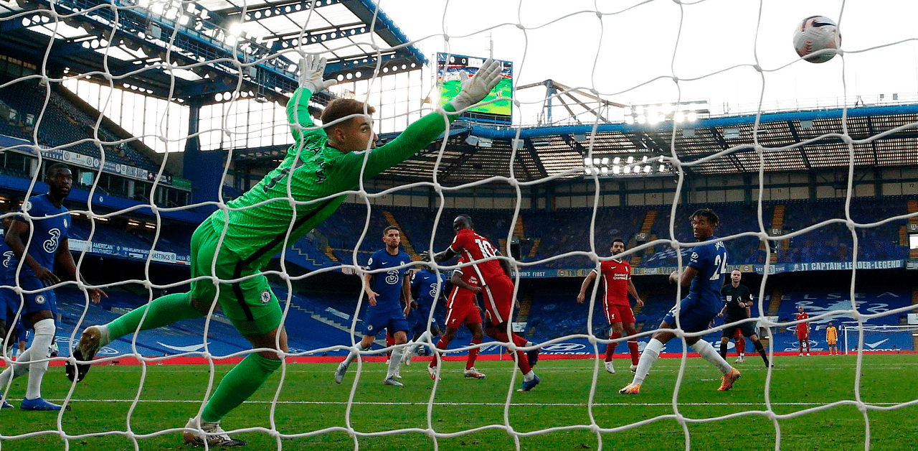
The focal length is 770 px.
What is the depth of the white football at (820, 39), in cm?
473.4
